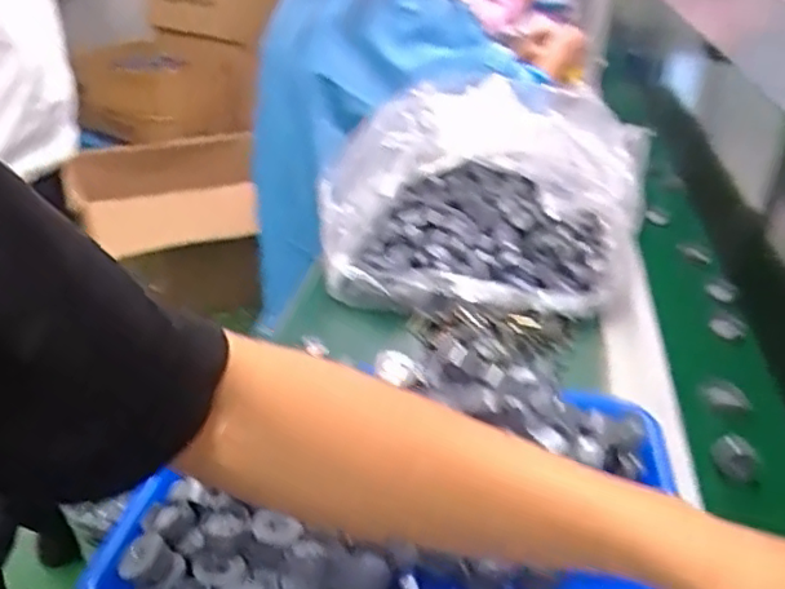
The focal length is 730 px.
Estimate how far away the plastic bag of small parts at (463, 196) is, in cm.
80.3
